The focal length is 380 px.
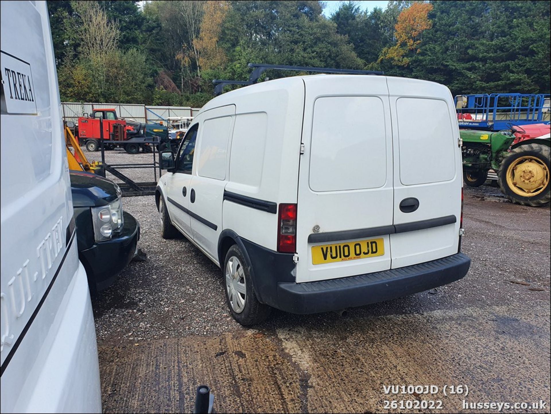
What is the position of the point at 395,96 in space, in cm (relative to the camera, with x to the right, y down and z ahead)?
(91, -84, 288)

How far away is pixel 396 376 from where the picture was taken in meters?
2.59

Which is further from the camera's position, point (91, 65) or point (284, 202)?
point (91, 65)

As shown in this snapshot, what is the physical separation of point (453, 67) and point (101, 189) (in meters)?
38.4

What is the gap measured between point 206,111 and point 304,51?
39.4m

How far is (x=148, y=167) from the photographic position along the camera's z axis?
851cm

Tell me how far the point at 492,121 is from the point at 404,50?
1338 inches

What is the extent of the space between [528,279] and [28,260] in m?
4.90

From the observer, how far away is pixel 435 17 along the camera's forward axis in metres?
39.4

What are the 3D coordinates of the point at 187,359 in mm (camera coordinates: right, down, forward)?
(-649, 1119, 2773)

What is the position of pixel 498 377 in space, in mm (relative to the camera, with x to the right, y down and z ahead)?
(1523, 1162, 2574)

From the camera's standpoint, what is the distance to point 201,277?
4285mm

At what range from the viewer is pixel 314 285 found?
2.69m

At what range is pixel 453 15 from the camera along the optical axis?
36.8 m

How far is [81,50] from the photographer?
111 feet

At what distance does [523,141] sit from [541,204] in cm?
150

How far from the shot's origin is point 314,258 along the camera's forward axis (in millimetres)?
2711

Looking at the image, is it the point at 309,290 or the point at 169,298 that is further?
the point at 169,298

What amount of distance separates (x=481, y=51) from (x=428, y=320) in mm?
36389

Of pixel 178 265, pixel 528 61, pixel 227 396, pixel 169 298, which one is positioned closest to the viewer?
pixel 227 396

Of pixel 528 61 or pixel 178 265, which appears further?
pixel 528 61

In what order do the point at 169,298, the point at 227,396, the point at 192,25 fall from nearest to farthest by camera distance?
the point at 227,396 < the point at 169,298 < the point at 192,25

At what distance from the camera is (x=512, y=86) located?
2977cm
